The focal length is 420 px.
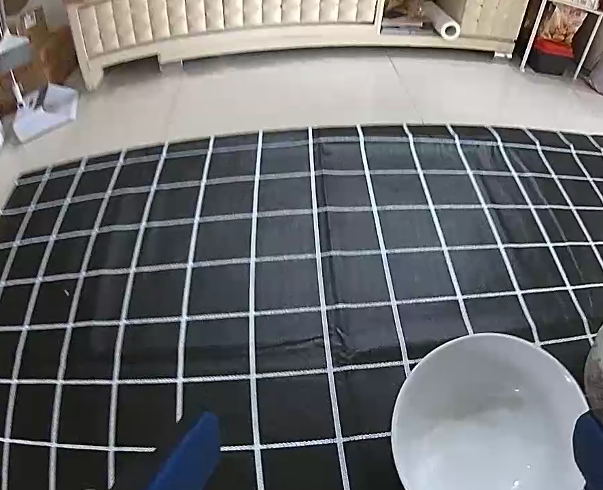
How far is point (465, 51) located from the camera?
1.447 metres

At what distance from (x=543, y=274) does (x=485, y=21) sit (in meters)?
1.421

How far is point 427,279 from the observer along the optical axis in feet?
0.941

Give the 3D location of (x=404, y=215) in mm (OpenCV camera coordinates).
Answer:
(82, -25, 326)

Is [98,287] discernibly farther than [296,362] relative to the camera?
Yes

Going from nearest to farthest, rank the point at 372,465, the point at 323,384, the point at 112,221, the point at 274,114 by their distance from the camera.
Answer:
1. the point at 372,465
2. the point at 323,384
3. the point at 112,221
4. the point at 274,114

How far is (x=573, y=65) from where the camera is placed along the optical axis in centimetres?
135.7

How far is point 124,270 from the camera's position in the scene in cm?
30.4

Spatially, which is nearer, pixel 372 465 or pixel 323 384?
pixel 372 465

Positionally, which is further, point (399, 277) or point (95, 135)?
point (95, 135)

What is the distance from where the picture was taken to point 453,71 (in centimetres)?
133.1

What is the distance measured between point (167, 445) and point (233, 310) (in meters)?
0.190

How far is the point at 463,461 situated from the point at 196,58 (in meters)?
1.539

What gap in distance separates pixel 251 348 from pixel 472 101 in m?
1.219

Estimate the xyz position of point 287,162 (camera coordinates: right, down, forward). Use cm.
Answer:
(-1.4, -7.4, 37.2)

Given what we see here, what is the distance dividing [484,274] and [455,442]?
137 mm

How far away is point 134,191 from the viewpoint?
35.9 cm

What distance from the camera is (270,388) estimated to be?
24.1cm

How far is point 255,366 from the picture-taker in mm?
251

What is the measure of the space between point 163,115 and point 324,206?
1.019 m

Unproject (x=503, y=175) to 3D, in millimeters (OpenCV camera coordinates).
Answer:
(187, -70, 358)

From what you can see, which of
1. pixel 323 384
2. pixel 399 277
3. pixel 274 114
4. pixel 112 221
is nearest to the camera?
pixel 323 384

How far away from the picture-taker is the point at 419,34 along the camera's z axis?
1.349 metres
